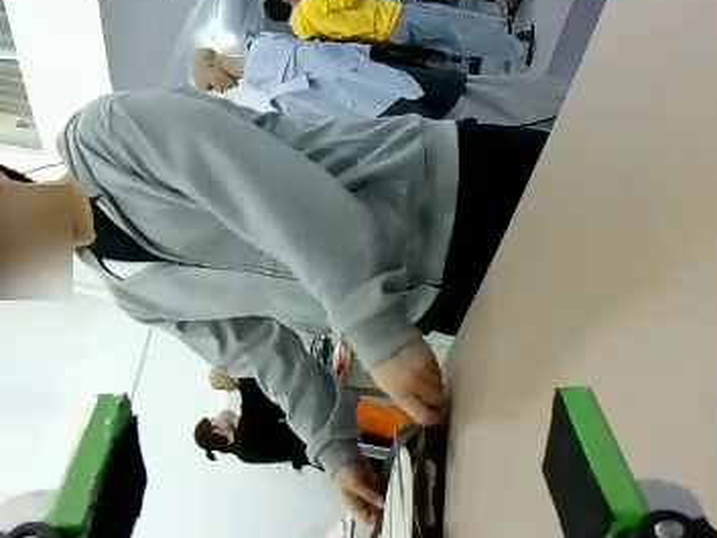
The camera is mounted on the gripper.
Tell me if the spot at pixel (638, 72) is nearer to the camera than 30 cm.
no
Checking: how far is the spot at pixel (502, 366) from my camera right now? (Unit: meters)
about 0.71 m
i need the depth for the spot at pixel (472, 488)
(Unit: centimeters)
about 74 cm
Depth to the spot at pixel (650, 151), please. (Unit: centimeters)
about 42 cm
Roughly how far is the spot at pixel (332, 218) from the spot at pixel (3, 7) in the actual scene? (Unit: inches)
about 139 in
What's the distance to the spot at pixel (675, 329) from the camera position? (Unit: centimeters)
about 36 cm
